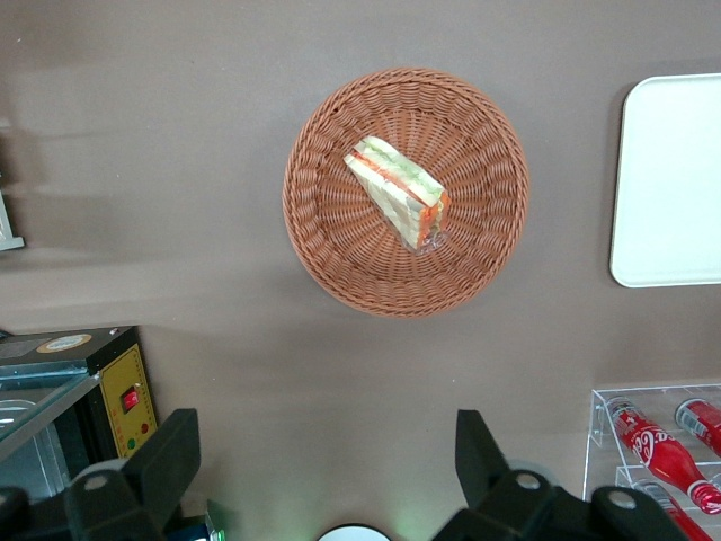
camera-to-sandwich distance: 46.2 centimetres
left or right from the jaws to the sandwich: right
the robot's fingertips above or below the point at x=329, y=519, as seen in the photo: above
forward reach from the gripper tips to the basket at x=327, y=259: 40.6 centimetres
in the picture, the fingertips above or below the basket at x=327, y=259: below
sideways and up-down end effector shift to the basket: 3.2 centimetres to the left / 0.7 centimetres up
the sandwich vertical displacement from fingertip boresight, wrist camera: 8.6 centimetres up
